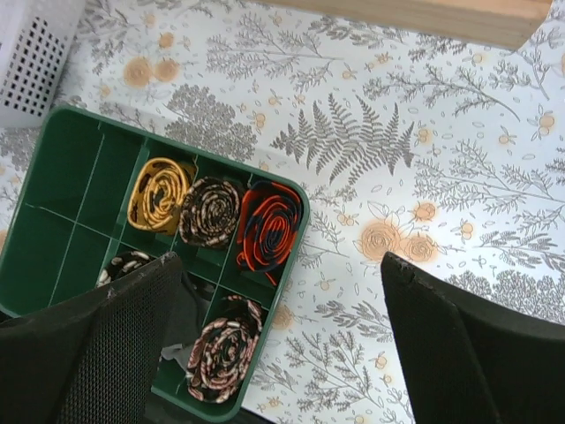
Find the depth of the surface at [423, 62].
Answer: Roughly 37.0 cm.
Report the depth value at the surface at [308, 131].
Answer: Roughly 39.4 cm.
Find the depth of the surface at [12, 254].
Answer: Roughly 38.5 cm.
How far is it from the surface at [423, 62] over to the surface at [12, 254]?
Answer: Roughly 50.0 cm.
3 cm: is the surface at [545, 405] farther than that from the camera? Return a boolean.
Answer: True
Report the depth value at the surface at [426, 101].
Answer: Roughly 36.8 cm.
